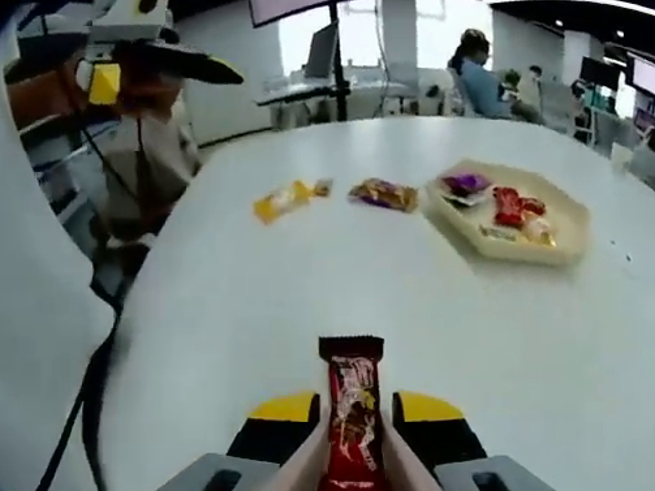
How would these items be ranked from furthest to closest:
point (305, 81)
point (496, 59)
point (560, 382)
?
1. point (496, 59)
2. point (305, 81)
3. point (560, 382)

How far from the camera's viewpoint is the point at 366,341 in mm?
147

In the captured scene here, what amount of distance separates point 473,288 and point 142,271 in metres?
0.36

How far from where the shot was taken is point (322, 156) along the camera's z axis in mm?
494

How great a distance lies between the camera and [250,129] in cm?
423.3

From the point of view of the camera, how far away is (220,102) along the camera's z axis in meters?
3.83

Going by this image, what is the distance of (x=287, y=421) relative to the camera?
0.08 m

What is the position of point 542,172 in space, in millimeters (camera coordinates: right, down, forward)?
(392, -146, 385)

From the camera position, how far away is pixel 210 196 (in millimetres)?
426

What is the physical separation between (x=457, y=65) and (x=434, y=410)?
201.7 centimetres

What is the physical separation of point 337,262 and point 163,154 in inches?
31.36

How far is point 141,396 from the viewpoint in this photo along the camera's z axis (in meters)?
0.16

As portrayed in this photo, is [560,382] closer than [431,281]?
Yes

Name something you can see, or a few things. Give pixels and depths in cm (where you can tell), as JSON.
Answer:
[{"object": "red snack bar", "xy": [353, 423], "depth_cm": 10.0}, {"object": "worktop", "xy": [612, 361]}, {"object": "tray", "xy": [509, 210], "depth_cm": 26.2}]

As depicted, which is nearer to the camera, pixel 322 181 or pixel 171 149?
pixel 322 181

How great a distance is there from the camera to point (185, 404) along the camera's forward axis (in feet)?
0.50

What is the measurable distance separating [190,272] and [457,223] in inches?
10.95

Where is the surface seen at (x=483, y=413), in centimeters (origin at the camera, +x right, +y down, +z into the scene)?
(9.1, 9.9, 12.2)
